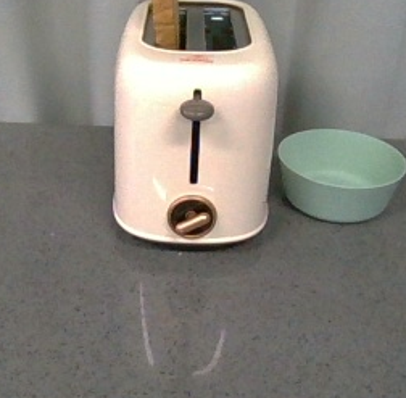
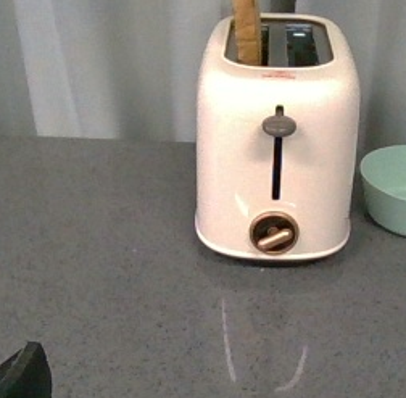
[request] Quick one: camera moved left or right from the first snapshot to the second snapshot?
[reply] left
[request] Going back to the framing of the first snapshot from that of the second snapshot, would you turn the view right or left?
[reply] right
